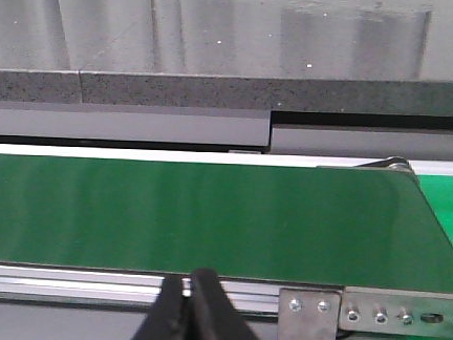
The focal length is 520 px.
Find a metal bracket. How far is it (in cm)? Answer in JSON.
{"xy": [307, 311], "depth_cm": 29.8}
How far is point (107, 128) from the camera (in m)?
0.637
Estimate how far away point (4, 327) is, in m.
0.368
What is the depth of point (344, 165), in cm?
59.2
